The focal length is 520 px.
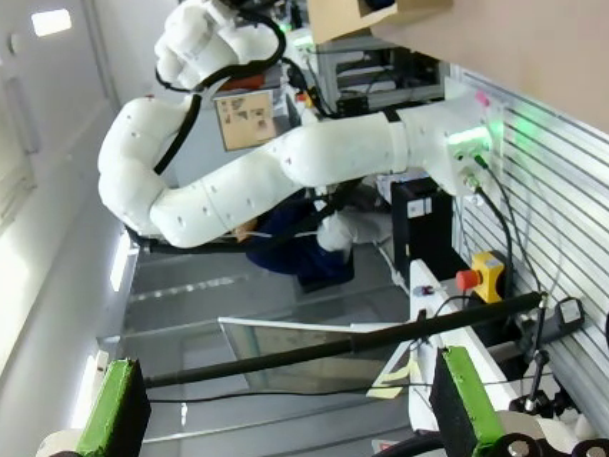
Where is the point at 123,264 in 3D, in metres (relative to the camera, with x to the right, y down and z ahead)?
(-1.723, 0.349, 4.783)

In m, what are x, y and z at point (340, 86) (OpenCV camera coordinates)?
(0.185, -0.696, 2.501)

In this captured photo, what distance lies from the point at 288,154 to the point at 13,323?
2.536 m

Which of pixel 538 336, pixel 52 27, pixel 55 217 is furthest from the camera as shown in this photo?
pixel 52 27

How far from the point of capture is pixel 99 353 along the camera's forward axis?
146.12 inches

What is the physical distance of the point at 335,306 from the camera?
4289 millimetres

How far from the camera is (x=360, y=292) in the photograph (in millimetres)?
4374

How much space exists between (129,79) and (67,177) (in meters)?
2.484

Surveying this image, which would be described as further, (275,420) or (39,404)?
(275,420)

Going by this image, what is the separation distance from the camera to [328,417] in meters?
3.348

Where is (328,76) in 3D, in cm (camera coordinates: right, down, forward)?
(11.5, -69.8, 233.4)

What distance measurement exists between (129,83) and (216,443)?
4580mm

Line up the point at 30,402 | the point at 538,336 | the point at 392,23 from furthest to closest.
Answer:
the point at 30,402 → the point at 392,23 → the point at 538,336

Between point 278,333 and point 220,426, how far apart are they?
2.732 metres

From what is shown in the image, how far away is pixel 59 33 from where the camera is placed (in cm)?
428.4

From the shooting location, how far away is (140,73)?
604.2 centimetres

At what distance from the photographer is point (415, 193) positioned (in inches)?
93.35

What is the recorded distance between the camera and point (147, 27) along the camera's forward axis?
588.1 centimetres

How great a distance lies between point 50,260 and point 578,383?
3487 mm

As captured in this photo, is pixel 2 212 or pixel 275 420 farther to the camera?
pixel 275 420

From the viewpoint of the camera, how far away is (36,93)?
3583 millimetres

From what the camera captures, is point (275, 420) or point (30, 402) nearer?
point (30, 402)

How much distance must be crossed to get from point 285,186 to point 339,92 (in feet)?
5.452
